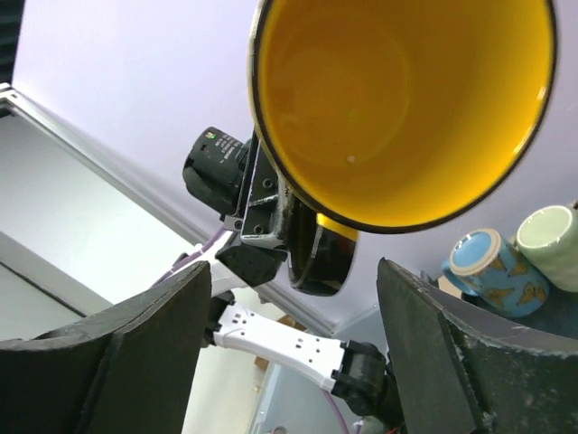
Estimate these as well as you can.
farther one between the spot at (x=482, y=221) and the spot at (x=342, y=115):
The spot at (x=482, y=221)
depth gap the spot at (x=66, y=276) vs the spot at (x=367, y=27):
93.0 inches
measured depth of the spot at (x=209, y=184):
12.3 inches
